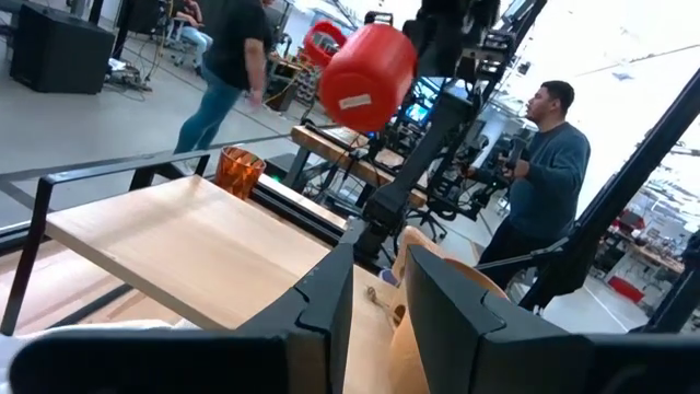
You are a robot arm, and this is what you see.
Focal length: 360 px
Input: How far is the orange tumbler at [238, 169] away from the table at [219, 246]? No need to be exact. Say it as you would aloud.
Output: thirty-nine centimetres
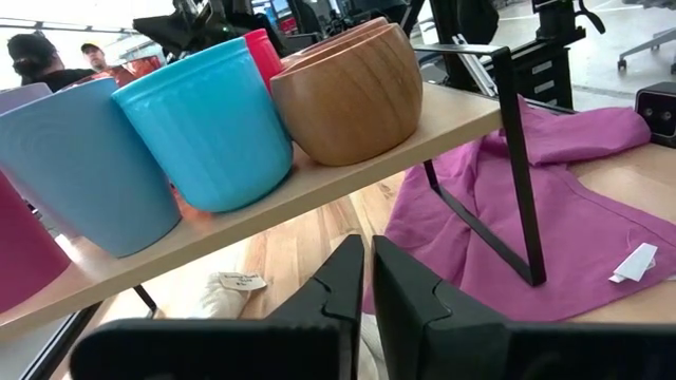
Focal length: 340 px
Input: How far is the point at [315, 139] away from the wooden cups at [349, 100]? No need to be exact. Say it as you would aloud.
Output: three centimetres
